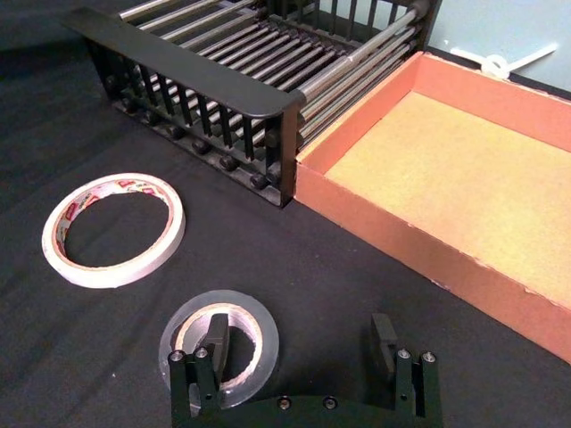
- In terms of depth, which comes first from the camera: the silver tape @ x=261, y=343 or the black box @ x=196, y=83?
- Out of the silver tape @ x=261, y=343 and the black box @ x=196, y=83, closest to the camera is the silver tape.
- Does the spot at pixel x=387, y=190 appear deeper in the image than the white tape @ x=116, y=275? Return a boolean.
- true
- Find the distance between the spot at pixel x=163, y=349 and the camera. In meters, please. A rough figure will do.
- The spot at pixel x=163, y=349 has a depth from the camera of 0.18 m.
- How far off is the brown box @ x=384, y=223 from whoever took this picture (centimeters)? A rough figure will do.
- Seen from the camera, the brown box @ x=384, y=223 lies at a depth of 22 cm.
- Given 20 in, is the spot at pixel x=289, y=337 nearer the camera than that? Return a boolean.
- true
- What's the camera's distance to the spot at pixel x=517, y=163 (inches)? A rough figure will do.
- Along the camera's viewing axis, the spot at pixel x=517, y=163 is 12 in out.
